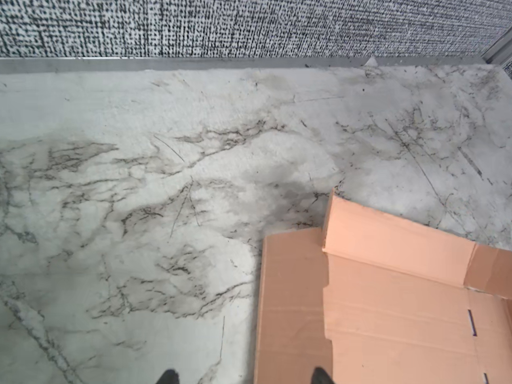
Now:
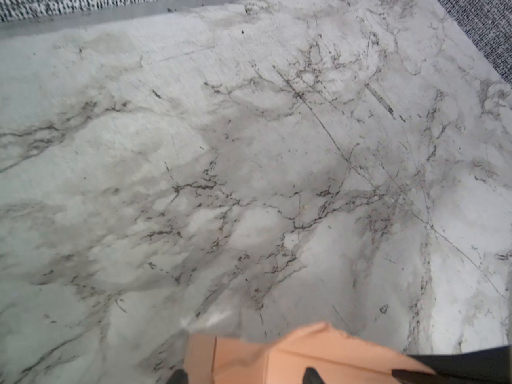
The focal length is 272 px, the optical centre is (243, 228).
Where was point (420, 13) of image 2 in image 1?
[504, 98]
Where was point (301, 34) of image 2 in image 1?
[407, 99]
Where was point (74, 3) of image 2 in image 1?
[246, 51]
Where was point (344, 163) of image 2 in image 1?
[441, 206]
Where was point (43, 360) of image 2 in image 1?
[228, 291]
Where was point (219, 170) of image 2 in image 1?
[345, 188]
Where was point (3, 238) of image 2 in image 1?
[207, 199]
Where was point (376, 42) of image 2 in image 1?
[467, 115]
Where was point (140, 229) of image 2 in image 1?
[291, 217]
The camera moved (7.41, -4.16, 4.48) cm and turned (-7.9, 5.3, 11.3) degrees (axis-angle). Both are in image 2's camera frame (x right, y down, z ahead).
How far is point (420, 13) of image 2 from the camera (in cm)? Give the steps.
In image 1: (504, 98)
Lens distortion: small, but non-square pixels can throw off triangulation
Depth: about 39.0 cm
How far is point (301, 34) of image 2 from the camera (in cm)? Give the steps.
In image 1: (407, 99)
Lens distortion: small, but non-square pixels can throw off triangulation
Depth: about 27.7 cm
